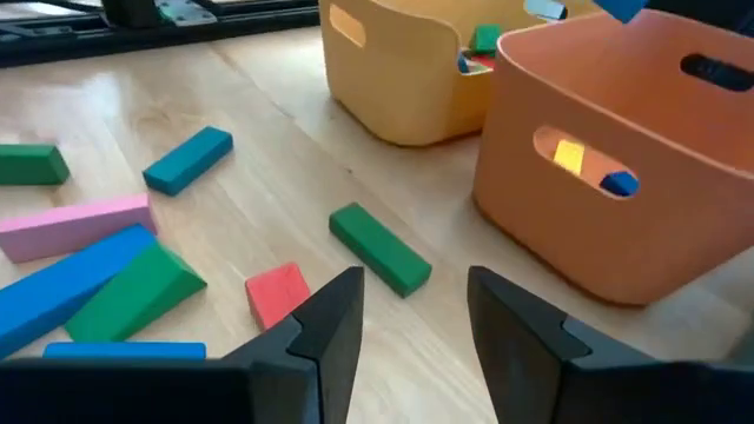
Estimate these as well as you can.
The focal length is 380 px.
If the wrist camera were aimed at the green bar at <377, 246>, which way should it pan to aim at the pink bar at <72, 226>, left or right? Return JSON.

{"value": "left"}

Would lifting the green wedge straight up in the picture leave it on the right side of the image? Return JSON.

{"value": "no"}

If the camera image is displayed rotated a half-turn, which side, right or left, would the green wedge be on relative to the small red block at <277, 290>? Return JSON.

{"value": "right"}

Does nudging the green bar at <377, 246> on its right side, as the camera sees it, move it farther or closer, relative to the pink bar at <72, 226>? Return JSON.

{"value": "closer"}

